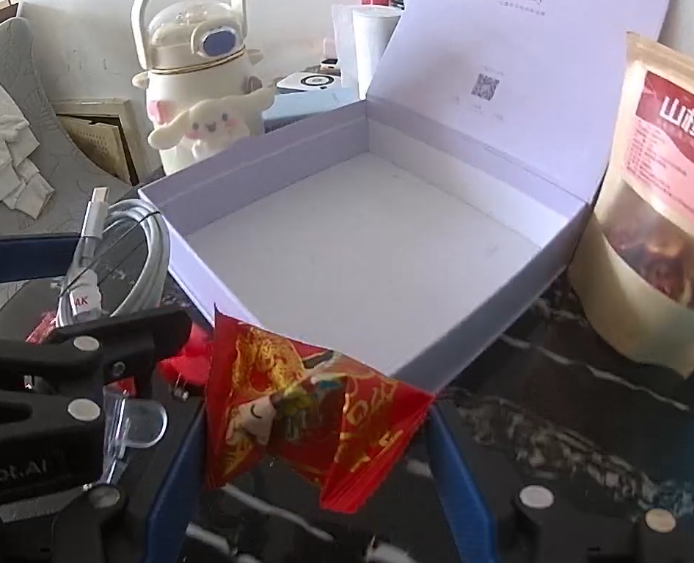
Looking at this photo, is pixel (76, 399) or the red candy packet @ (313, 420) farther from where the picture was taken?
The red candy packet @ (313, 420).
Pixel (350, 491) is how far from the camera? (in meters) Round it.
Around 0.10 m.
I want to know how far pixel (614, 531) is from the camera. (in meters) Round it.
Around 0.07 m.
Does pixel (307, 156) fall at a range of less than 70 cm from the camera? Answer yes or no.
Yes.
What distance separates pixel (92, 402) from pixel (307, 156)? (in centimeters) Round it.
Around 32 cm.
